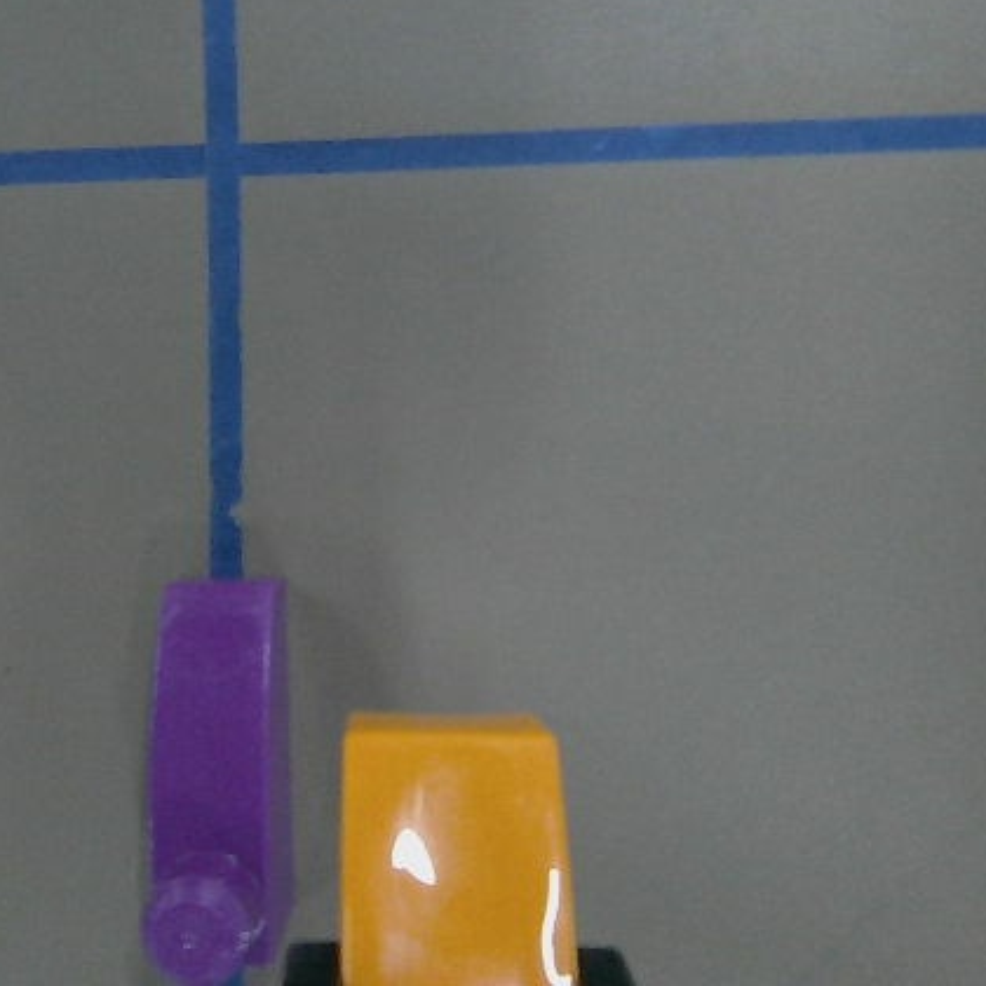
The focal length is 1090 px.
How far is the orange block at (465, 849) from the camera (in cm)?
15.2
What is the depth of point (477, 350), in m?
0.31
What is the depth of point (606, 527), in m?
0.30
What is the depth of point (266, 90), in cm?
31.9
